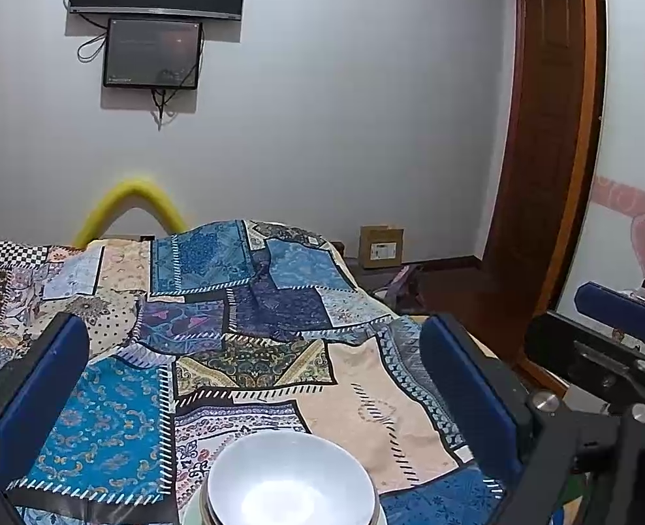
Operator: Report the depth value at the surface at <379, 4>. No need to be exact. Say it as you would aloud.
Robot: One hundred seventy-one centimetres
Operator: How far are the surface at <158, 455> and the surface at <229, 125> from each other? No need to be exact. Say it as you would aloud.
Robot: One hundred fifty-three centimetres
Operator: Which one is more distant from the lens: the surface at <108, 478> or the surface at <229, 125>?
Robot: The surface at <229, 125>
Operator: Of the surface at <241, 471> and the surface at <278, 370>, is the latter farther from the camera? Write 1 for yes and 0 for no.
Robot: 1
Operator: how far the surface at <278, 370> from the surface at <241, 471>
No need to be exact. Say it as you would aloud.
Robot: Twenty-six centimetres
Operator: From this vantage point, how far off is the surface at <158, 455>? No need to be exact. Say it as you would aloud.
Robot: Forty-two centimetres
